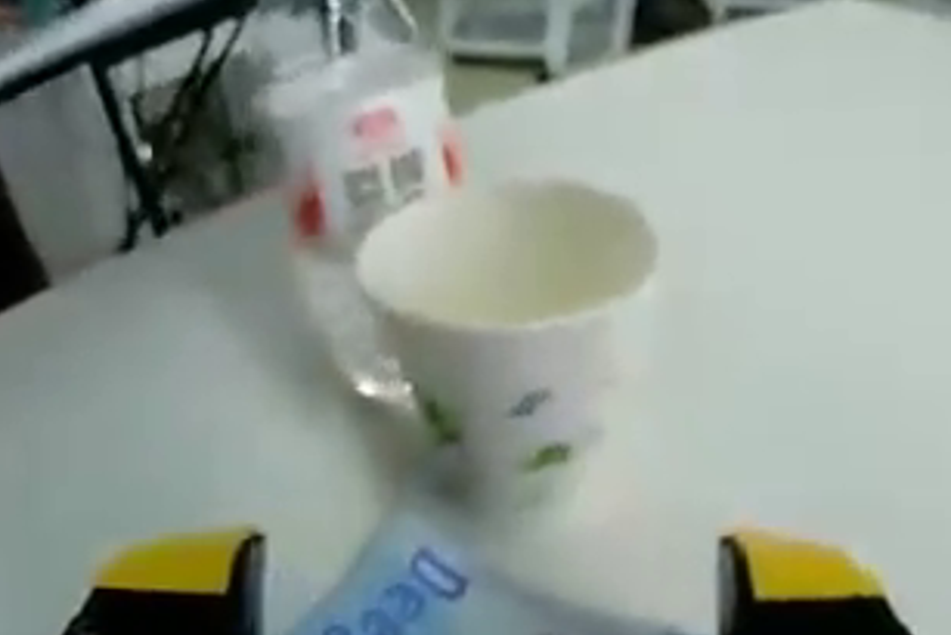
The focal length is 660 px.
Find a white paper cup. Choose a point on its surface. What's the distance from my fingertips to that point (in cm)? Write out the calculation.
Where the fingertips would meet: pixel (535, 521), depth ≈ 12.8 cm
White paper cup: pixel (506, 255), depth ≈ 18.4 cm
Forward = object depth − fingertip depth = 18.4 − 12.8 = 5.6 cm
Right of the fingertips ≈ -0.4 cm
Down from the fingertips ≈ -5.5 cm
Distance = √(forward² + right² + down²) = √(5.6² + (-0.4)² + (-5.5)²) = 7.9 cm
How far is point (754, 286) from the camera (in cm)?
26.0
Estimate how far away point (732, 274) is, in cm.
27.0
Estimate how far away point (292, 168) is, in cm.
18.3
